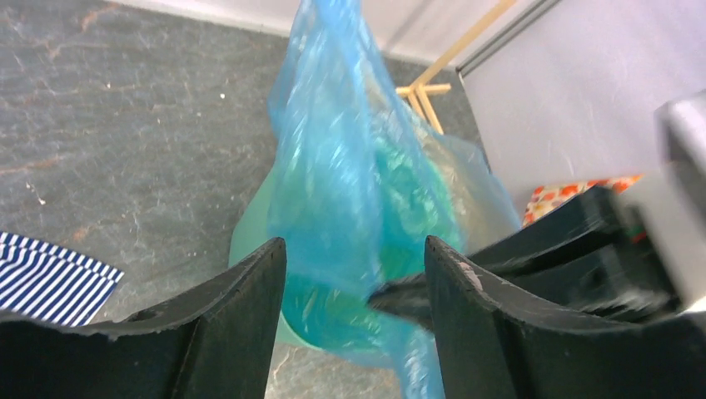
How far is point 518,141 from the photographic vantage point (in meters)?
0.888

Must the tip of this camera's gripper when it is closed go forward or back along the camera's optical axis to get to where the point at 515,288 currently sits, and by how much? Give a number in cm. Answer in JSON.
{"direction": "back", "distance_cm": 5.7}

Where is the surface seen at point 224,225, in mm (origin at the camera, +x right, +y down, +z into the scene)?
(-200, 37, 534)

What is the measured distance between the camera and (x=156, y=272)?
471mm

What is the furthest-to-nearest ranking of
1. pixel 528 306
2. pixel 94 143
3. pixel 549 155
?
pixel 549 155
pixel 94 143
pixel 528 306

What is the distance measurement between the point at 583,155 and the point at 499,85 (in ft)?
0.922

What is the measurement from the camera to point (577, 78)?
0.765m

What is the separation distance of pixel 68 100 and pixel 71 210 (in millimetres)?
156

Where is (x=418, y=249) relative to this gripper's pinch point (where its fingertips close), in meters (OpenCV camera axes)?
(0.043, 0.016, 0.100)

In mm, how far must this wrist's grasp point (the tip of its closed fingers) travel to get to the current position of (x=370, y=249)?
61

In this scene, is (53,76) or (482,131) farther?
(482,131)

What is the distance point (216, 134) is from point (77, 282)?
274mm

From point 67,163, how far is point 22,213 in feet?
0.252

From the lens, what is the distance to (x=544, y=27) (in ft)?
2.678

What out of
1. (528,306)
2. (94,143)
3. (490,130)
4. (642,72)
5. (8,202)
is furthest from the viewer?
(490,130)

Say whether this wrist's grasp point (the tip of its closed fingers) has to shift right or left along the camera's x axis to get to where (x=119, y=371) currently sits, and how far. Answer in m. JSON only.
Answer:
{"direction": "left", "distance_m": 0.031}

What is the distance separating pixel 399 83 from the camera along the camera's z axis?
835 mm

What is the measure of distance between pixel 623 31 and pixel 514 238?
75.9 centimetres

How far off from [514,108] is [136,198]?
83.0cm

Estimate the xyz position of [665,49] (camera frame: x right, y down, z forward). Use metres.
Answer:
(0.551, -0.272, 0.640)

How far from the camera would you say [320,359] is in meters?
0.543

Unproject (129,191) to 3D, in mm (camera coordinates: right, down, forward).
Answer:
(-311, -12, 484)

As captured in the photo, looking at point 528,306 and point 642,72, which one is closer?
point 528,306

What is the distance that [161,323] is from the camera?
6.6 cm

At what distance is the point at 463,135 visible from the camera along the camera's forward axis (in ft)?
2.938

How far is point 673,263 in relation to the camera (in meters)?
0.138

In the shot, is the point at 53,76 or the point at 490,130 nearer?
the point at 53,76
